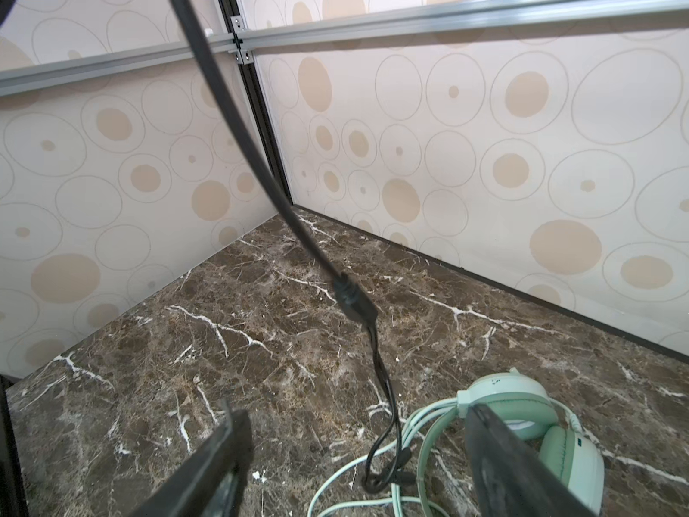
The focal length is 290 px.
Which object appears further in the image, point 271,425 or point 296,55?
point 296,55

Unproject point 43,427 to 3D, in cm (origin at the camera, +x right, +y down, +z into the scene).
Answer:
(-49.2, 25.9, 50.8)

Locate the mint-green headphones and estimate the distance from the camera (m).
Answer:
[511,393], 0.324 m

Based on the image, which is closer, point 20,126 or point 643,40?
point 643,40

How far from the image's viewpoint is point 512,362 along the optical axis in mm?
449

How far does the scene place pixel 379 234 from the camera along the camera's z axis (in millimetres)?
782

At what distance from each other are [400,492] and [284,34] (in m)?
0.78

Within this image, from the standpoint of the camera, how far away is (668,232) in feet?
1.23

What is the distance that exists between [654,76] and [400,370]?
0.48m

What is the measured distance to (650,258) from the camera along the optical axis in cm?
40.5

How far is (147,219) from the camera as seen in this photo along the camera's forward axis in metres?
0.72

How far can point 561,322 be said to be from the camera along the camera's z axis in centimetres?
48.4

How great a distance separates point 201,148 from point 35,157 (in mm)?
296

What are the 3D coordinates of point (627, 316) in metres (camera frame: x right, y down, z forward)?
(0.482, 0.093, 0.465)

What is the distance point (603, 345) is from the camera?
0.44 m

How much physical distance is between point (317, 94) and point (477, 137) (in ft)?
1.25

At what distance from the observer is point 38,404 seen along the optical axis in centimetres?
54.3
